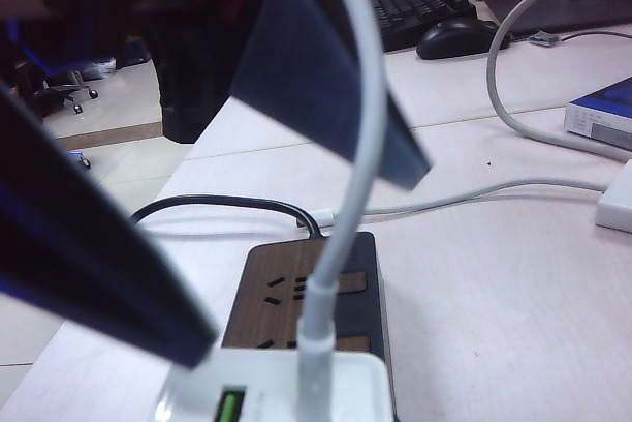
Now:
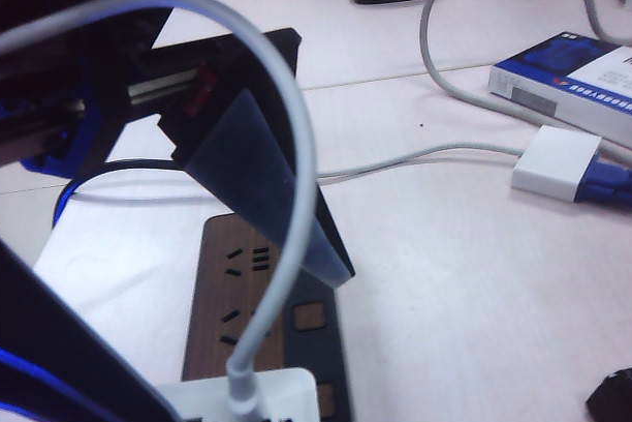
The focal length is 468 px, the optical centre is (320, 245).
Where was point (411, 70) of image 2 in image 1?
[478, 114]
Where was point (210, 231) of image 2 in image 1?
[253, 259]
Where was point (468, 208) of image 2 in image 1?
[544, 246]
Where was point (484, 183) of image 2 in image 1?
[563, 220]
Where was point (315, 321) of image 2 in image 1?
hidden
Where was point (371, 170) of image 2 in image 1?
[431, 207]
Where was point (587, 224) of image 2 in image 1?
out of view
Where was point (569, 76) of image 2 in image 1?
out of view
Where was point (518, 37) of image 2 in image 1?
[596, 80]
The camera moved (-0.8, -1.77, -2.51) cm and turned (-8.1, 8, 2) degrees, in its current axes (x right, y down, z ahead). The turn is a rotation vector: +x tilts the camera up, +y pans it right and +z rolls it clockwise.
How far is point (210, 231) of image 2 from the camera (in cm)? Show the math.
Match in image 1: (253, 259)
Lens distortion: small
Without the rotation = (253, 259) rotated by (8.1, -8, -2) degrees = (183, 196)
Shift in y = 196 − 231 = -35 px
Pixels from centre = 196 − 245 = -49 px
Depth = (focal length × move down − pixels from centre × move ahead) ÷ shift = (468 × (-1.77) − (-49) × (-2.51)) ÷ (-35) = (-828.36 − 122.99) ÷ (-35) = -951.35 ÷ (-35) = 27.2 cm
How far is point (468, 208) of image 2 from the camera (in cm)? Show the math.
Match in image 1: (544, 246)
Lens distortion: small
Without the rotation = (544, 246) rotated by (8.1, -8, -2) degrees = (469, 175)
Shift in y = 175 − 208 = -33 px
Pixels from centre = 175 − 245 = -70 px
Depth = (focal length × move down − pixels from centre × move ahead) ÷ shift = (468 × (-1.77) − (-70) × (-2.51)) ÷ (-33) = (-828.36 − 175.7) ÷ (-33) = -1004.06 ÷ (-33) = 30.4 cm
